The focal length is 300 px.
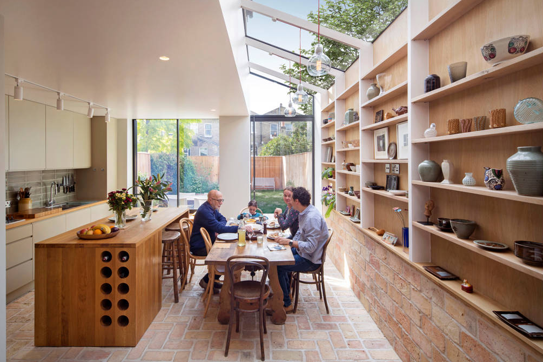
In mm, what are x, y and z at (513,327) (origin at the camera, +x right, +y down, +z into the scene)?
(1102, 667, 1362)

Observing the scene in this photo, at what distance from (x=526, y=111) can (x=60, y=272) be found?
345 cm

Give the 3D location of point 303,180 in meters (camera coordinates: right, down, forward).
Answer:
(0.73, -0.01, 6.66)

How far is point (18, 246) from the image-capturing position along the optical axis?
371cm

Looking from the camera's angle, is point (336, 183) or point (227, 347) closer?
point (227, 347)

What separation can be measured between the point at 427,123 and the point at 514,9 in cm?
87

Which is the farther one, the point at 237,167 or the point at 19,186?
the point at 237,167

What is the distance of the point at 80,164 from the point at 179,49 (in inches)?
171

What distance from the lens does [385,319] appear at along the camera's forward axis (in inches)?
110

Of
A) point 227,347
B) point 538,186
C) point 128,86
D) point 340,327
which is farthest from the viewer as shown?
point 128,86

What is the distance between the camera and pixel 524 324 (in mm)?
1367

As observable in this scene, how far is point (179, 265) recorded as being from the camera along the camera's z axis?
3.98 m

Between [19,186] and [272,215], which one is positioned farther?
[272,215]

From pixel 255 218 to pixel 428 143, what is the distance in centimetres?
280

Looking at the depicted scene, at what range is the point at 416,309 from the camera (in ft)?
7.34

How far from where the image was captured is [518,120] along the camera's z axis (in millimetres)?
1371

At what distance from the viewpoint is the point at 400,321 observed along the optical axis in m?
2.49

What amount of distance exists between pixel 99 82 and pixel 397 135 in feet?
11.5

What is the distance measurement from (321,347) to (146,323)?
1.70m

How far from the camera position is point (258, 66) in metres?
5.36

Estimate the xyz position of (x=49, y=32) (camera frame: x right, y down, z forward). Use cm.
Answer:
(-164, -110, 219)

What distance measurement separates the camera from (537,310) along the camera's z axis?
1.39 m

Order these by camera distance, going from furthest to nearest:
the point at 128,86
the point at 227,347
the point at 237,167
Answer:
the point at 237,167 > the point at 128,86 > the point at 227,347
